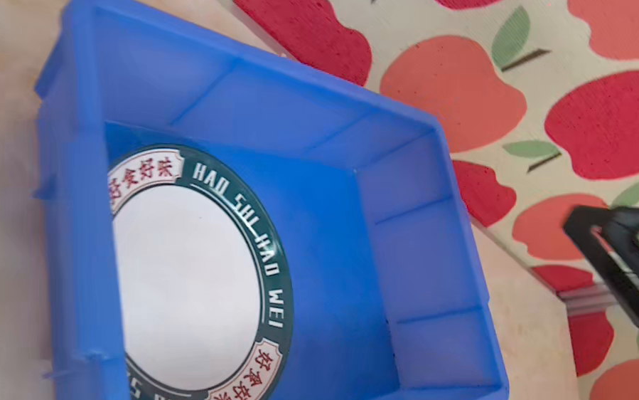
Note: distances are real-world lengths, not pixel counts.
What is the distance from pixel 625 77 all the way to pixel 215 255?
1.627ft

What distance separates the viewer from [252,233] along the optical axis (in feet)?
1.202

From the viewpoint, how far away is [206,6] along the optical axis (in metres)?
0.437

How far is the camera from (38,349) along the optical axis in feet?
0.771

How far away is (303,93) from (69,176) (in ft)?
0.662

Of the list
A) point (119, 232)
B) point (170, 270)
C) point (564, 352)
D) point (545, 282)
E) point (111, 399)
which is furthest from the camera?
point (545, 282)

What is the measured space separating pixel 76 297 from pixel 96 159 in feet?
0.189

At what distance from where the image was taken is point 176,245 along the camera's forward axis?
31.4cm

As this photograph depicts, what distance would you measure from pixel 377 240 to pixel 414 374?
126 mm

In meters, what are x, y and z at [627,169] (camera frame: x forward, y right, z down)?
(0.716, 0.384, -0.031)

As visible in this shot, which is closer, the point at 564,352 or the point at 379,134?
the point at 379,134

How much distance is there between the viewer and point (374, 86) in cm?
59.8

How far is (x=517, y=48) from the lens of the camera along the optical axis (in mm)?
566

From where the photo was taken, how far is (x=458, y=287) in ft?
1.486

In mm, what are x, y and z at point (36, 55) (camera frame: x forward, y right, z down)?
(292, -187, -89)

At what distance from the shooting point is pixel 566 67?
58.8cm

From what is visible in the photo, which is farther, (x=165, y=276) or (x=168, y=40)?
(x=165, y=276)

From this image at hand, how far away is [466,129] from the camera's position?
656 mm

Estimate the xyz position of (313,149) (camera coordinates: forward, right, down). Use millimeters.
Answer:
(448, -11, -41)

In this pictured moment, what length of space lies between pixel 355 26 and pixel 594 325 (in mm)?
710

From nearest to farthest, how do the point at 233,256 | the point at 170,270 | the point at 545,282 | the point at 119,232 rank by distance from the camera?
the point at 119,232 → the point at 170,270 → the point at 233,256 → the point at 545,282

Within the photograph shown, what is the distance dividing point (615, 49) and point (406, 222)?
27.7cm

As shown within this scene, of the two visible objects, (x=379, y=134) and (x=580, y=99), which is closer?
(x=379, y=134)
